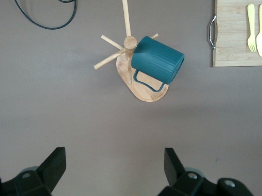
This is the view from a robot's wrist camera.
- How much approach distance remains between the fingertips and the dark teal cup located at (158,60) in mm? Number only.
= 196
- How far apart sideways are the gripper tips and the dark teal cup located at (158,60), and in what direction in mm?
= 80 to the right
